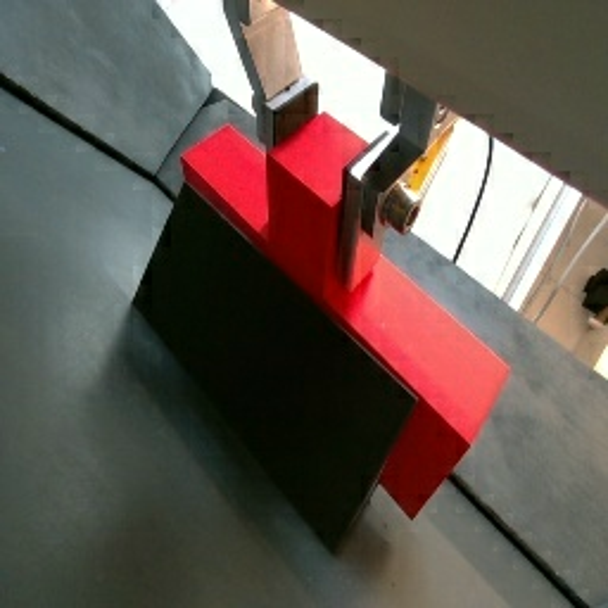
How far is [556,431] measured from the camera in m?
0.350

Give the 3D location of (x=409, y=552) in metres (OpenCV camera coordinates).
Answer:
(0.050, 0.082, 0.164)

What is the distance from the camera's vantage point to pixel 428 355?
0.443ft

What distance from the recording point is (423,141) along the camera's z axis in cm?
10.2

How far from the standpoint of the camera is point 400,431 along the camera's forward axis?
0.121 metres

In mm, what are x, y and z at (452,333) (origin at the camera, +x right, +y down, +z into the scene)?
(59, 8, 140)

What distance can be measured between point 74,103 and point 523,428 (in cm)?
51.0

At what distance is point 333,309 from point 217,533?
71 mm

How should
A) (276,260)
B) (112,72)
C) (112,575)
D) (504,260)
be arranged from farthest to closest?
1. (504,260)
2. (112,72)
3. (276,260)
4. (112,575)

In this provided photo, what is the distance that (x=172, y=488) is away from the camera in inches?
3.90

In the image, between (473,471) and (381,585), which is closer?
(381,585)

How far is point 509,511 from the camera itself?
0.308 meters

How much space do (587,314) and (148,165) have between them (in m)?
4.554

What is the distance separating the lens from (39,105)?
0.351 meters

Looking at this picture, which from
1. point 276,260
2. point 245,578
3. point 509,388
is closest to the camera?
point 245,578

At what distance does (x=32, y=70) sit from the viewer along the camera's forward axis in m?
0.344

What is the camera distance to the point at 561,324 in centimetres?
376.1

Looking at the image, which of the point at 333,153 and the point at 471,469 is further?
the point at 471,469

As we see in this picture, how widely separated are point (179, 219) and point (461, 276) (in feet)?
1.251

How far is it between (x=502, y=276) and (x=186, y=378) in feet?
1.610

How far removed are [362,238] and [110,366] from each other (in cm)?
8.9

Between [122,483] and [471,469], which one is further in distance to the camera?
[471,469]

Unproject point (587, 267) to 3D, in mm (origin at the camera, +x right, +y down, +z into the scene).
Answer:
(2968, -302, 3756)
